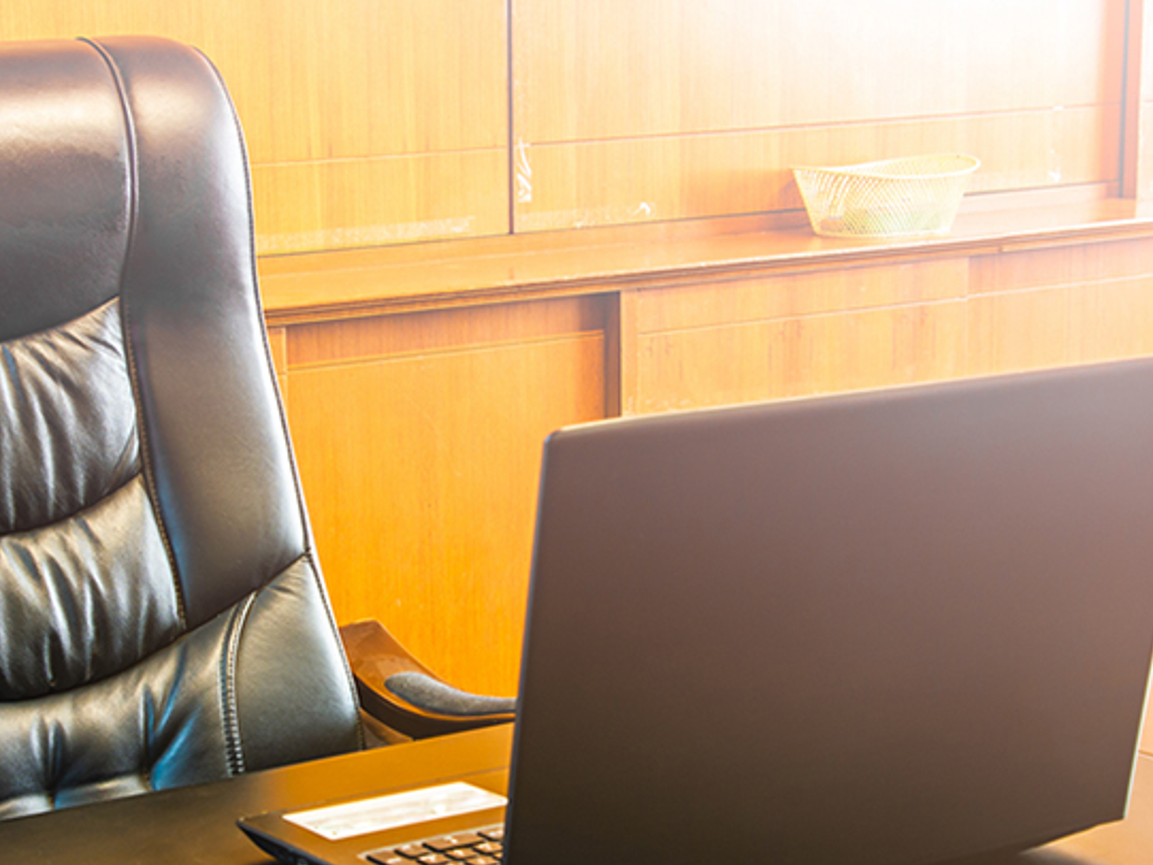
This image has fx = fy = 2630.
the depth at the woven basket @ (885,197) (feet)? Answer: 11.2
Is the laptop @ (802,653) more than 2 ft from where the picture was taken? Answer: Yes
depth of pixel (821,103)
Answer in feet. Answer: 12.2
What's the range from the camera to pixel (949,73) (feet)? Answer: 12.5
